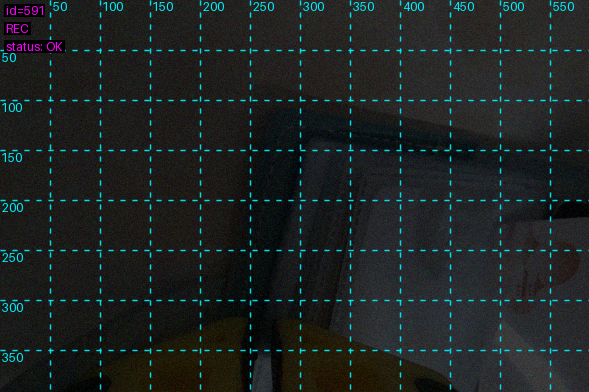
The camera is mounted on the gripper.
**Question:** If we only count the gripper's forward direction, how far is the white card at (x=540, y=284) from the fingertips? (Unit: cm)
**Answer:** 1 cm

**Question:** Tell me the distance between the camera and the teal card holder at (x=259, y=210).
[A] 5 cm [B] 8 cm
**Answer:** [B]

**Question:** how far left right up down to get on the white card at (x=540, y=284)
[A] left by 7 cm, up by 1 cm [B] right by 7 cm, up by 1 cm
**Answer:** [B]

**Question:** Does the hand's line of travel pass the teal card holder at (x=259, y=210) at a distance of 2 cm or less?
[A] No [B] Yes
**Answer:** [A]

